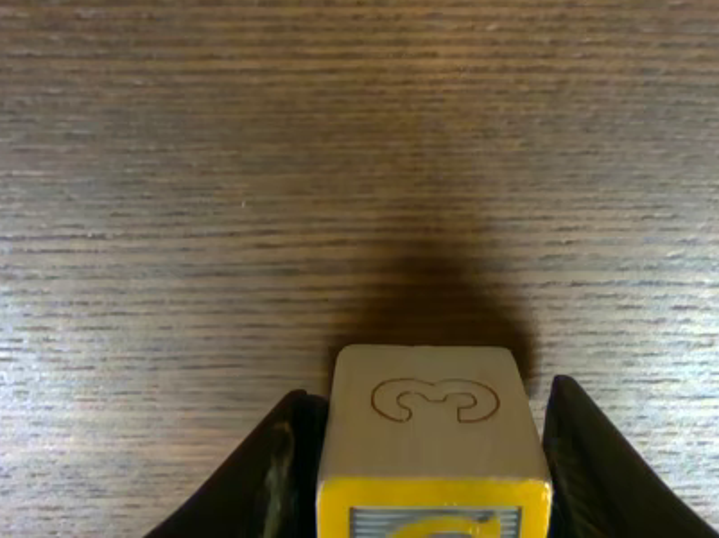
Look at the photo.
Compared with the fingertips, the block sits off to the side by 3 millimeters to the right.
